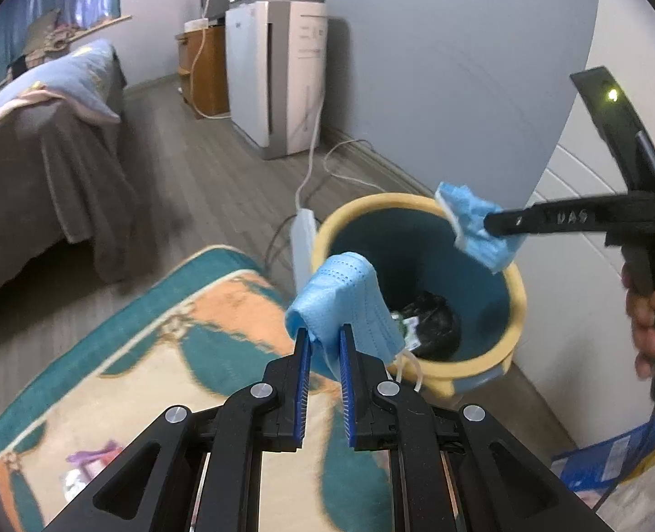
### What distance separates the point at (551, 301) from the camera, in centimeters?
That's 37.0cm.

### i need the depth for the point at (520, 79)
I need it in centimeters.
Looks like 37.0cm.

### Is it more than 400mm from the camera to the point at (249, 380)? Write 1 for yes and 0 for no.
0

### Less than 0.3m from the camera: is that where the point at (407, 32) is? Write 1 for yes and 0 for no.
0

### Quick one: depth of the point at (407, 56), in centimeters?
The camera is 56.5cm from the point at (407, 56).

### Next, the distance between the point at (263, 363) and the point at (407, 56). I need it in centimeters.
Around 77.0cm, point to point.

